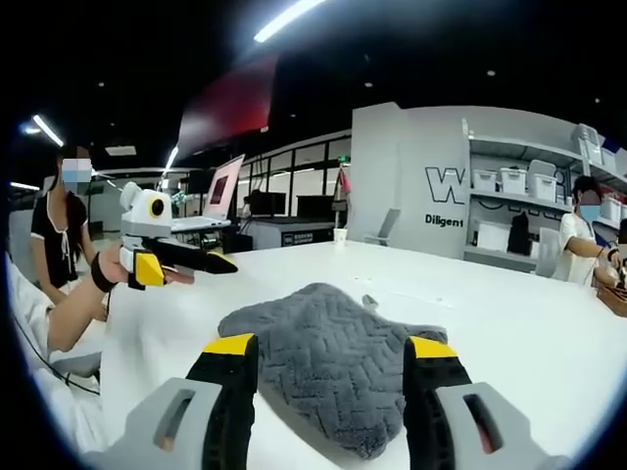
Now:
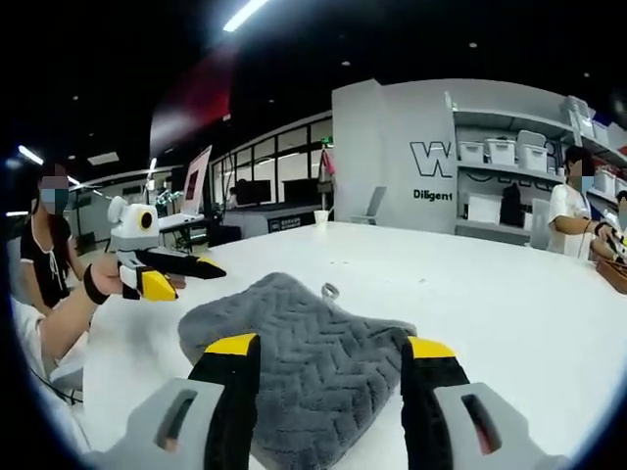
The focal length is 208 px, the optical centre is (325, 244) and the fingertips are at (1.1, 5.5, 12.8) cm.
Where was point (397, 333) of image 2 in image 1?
[430, 335]
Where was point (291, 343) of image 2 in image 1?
[346, 342]
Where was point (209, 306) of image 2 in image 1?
[253, 309]
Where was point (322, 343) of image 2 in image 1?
[372, 343]
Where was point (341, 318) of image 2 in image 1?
[383, 324]
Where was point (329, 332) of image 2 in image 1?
[375, 334]
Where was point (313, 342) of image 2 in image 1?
[364, 342]
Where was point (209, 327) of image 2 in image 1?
[254, 327]
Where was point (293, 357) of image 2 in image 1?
[349, 354]
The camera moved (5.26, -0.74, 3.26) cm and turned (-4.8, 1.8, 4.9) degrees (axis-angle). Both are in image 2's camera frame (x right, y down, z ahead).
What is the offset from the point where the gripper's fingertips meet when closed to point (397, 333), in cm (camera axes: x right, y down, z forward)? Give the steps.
In image 1: (430, 335)
Lens distortion: too large to triangulate
Estimated depth: about 16.3 cm
Right of the camera: about 6.3 cm
Down from the camera: about 7.8 cm
Offset = (right, down, depth) - fingertips = (6.3, 7.8, 16.3) - (1.1, 5.5, 12.8) = (5.2, 2.3, 3.5) cm
Is that point where the fingertips would close? no
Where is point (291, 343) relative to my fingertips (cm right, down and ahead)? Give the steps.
In image 1: (346, 342)
Lens distortion: too large to triangulate
Estimated depth: about 16.6 cm
Right of the camera: about -2.9 cm
Down from the camera: about 8.7 cm
Offset = (right, down, depth) - fingertips = (-2.9, 8.7, 16.6) - (1.1, 5.5, 12.8) = (-4.0, 3.2, 3.8) cm
Is that point where the fingertips would close? no
